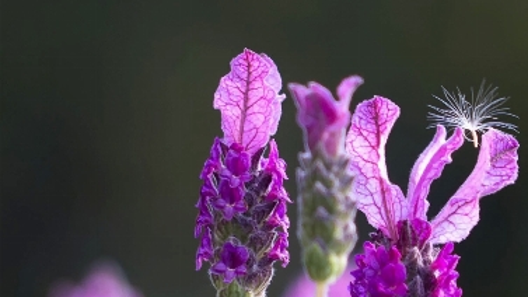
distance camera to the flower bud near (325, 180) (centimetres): 26.3
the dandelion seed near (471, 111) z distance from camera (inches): 13.2
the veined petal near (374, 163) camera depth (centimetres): 29.7
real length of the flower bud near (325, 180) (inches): 1.1
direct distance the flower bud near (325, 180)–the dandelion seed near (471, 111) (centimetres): 8.2
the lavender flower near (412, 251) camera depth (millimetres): 296
